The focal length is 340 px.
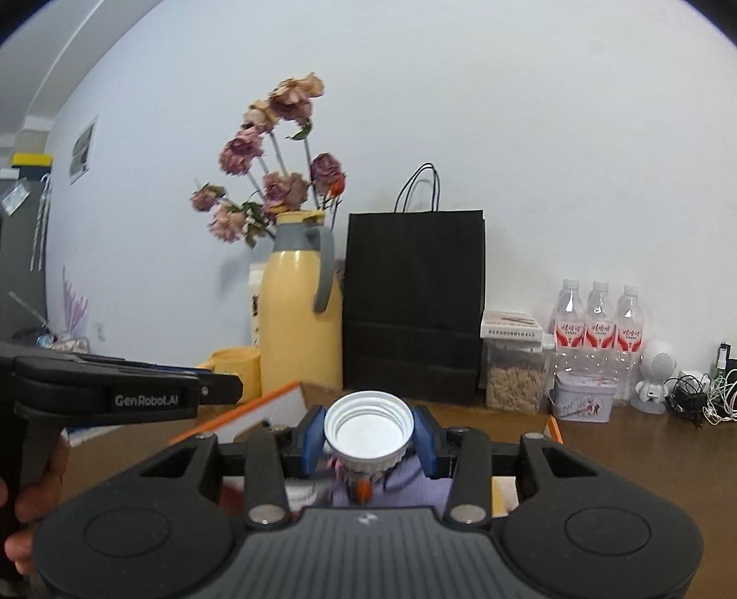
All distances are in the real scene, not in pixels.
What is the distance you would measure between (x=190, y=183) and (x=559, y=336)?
107.6 centimetres

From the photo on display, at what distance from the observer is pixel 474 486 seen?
66 millimetres

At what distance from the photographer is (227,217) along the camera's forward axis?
1.868 ft

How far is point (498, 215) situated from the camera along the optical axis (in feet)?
1.979

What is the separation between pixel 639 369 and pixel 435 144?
60.5 cm

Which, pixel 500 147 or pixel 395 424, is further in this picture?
pixel 500 147

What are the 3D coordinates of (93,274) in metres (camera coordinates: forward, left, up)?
(1.241, 1.330, 0.281)

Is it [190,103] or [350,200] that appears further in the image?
[190,103]

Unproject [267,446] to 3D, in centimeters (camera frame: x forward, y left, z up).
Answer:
(8.5, 2.7, -3.0)

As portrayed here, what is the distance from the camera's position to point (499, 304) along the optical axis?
0.632 metres

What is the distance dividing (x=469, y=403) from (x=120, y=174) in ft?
5.069

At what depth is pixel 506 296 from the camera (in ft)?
2.050

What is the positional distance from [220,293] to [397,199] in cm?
55.7

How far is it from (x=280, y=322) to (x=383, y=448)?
16.28 inches

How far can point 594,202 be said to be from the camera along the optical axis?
521 mm

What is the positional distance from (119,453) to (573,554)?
488 millimetres

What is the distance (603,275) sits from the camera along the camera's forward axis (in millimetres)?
540

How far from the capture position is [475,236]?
0.517 m

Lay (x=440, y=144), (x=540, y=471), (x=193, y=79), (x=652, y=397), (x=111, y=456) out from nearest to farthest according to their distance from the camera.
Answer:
(x=540, y=471)
(x=111, y=456)
(x=652, y=397)
(x=440, y=144)
(x=193, y=79)

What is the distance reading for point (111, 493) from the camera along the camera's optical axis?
5.0 centimetres

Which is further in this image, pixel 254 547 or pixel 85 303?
pixel 85 303

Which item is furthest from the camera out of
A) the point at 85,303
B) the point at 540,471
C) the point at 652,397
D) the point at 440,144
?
the point at 85,303

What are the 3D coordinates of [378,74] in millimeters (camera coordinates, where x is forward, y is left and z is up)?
(631, -22, 598)
